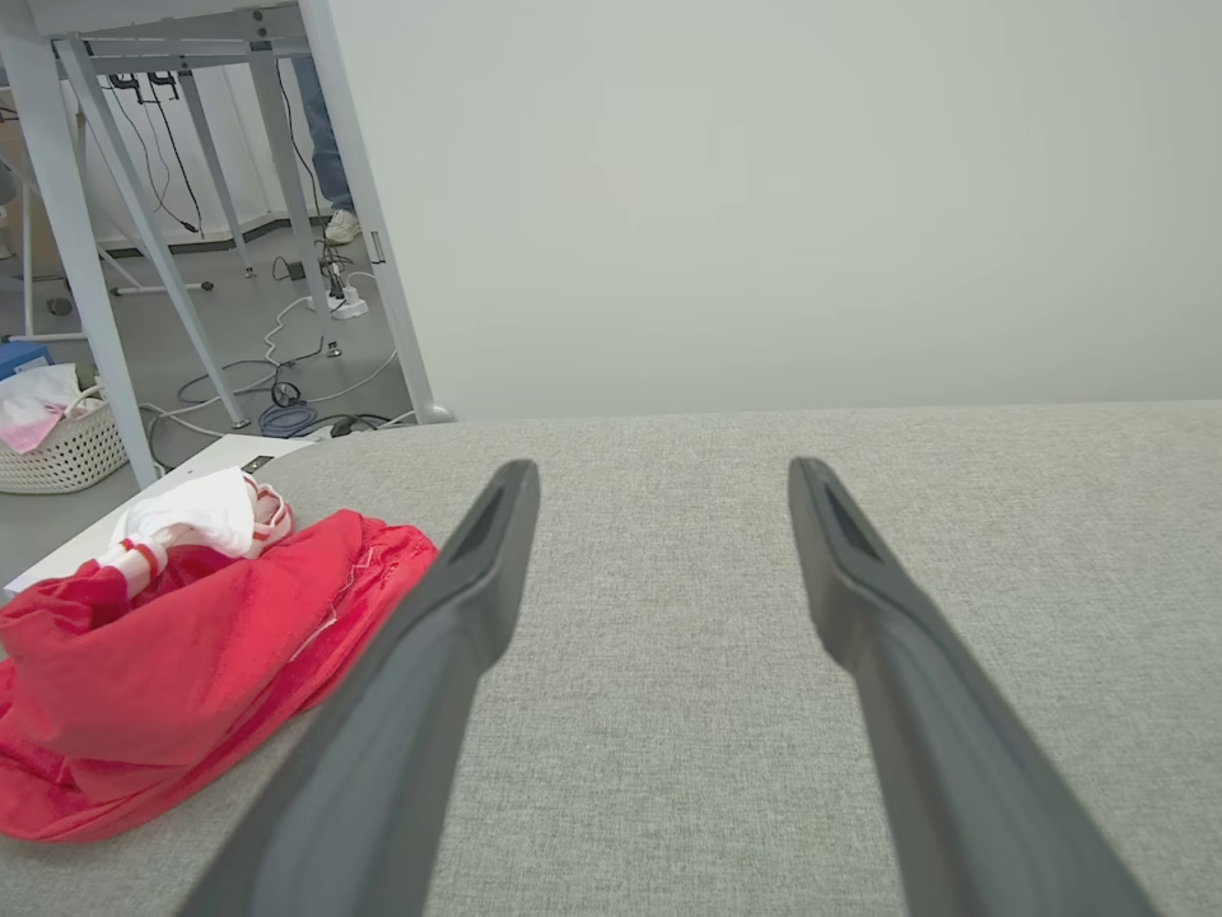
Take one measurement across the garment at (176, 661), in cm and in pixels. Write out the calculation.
Actual span ≈ 9.5 cm
Edge pixels: (93, 559), (249, 752)
Span in pixels = √((249 - 93)² + (752 - 559)²) = 248 px
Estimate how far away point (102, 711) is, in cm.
18.2
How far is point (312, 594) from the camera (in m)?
0.271
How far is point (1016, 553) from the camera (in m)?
0.305
